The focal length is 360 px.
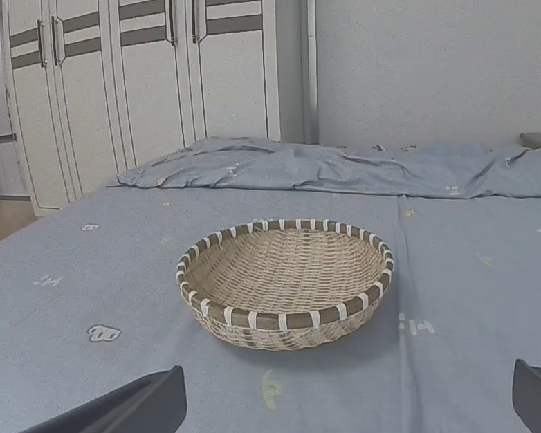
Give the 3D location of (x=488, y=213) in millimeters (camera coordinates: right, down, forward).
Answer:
(484, -3, 708)

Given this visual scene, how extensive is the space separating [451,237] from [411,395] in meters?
0.40

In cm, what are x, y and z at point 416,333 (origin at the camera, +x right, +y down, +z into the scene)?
(17.2, 14.5, 39.9)

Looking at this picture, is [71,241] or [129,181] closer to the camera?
[71,241]

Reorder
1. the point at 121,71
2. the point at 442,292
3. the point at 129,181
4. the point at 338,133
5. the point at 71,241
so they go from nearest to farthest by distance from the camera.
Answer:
the point at 442,292 < the point at 71,241 < the point at 129,181 < the point at 121,71 < the point at 338,133

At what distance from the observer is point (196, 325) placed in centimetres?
47.1

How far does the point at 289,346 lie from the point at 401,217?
0.47 metres

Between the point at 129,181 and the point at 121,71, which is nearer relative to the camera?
the point at 129,181

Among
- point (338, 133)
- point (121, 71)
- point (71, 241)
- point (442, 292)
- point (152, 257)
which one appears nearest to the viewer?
point (442, 292)

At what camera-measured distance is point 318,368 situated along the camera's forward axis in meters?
0.38

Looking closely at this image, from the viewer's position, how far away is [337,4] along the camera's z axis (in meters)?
1.66

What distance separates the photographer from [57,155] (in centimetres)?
183.9

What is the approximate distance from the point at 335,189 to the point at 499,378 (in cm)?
66.7

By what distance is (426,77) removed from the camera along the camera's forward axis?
166.3 centimetres

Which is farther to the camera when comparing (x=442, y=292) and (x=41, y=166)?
(x=41, y=166)

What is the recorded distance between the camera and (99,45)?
60.56 inches

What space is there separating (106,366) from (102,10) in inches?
64.70

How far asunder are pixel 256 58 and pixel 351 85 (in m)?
0.64

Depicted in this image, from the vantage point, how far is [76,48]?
5.168 feet

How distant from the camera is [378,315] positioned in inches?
17.45

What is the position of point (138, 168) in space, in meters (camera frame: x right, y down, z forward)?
(-0.456, -0.160, 1.228)

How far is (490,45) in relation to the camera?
4.923 feet

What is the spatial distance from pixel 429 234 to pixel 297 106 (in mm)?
1249
